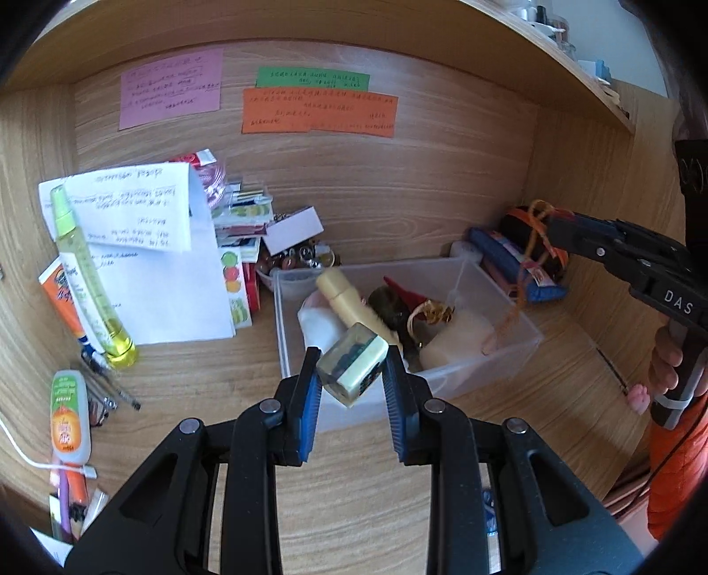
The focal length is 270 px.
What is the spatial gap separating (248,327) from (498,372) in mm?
294

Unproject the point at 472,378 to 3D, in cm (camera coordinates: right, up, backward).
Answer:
(11.6, -9.0, -23.9)

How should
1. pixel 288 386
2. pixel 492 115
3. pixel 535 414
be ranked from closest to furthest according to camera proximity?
pixel 288 386
pixel 535 414
pixel 492 115

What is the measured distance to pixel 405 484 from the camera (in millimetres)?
184

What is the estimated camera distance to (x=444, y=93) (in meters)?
0.32

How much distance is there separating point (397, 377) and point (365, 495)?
6.32 inches

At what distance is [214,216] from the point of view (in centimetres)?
24.3

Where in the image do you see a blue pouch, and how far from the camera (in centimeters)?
(513, 270), 39.1 centimeters

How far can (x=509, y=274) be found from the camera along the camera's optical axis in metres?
0.40

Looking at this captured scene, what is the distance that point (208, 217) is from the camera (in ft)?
0.69

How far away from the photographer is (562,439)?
20.4 centimetres

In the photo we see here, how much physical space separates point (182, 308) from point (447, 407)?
0.944ft

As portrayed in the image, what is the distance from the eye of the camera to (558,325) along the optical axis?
36.6cm

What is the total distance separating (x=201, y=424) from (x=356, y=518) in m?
0.18

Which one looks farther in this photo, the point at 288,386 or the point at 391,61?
the point at 391,61

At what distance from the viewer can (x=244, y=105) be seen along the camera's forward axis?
0.855 ft

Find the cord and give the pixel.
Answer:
[515, 304]

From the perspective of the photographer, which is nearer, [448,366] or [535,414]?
[448,366]

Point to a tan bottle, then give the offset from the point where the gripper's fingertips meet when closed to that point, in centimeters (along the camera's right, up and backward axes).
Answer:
(349, 304), offset (-0.4, 1.9, -10.7)

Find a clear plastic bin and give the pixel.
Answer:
[447,385]

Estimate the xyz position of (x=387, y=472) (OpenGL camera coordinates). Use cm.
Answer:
(2.9, -15.9, -19.3)

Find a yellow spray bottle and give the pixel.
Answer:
(89, 283)
